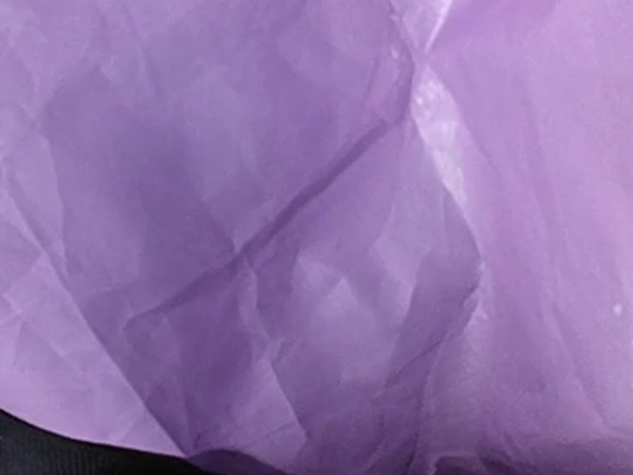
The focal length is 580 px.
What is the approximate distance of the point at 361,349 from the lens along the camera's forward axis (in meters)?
0.088

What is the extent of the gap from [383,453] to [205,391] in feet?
0.108

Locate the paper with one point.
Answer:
(268, 139)

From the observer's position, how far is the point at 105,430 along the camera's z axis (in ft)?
0.271

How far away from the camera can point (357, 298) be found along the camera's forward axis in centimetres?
8.6

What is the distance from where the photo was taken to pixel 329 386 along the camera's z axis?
0.088 meters

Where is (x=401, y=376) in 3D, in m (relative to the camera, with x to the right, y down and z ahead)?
(0.014, 0.022, 0.091)

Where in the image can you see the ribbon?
(48, 474)

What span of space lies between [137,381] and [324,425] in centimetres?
3.0

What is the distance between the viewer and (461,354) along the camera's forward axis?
3.58 inches

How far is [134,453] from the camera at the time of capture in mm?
87

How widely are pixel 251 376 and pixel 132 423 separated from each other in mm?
20

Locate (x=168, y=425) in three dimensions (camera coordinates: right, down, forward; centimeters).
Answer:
(-2.3, 2.9, 8.5)

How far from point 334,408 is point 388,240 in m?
0.028

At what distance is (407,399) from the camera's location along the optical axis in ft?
0.302

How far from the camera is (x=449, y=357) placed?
0.092m
